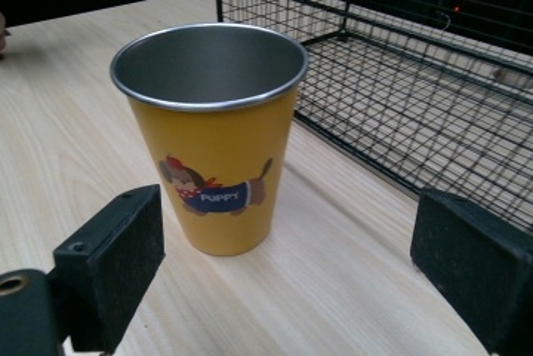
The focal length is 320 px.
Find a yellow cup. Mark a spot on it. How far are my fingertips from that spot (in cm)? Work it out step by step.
Where the fingertips would meet: pixel (281, 196), depth ~ 11.2 cm
Yellow cup: pixel (206, 77), depth ~ 18.7 cm
Forward = object depth - fingertip depth = 18.7 - 11.2 = 7.5 cm
Right of the fingertips ~ -3.7 cm
Down from the fingertips ~ -6.4 cm
Straight-line distance = sqrt(forward**2 + right**2 + down**2) = sqrt(7.5**2 + (-3.7)**2 + (-6.4)**2) = 10.5 cm
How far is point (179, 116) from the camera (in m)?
0.12
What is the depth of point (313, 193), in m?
0.24
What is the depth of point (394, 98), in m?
0.33
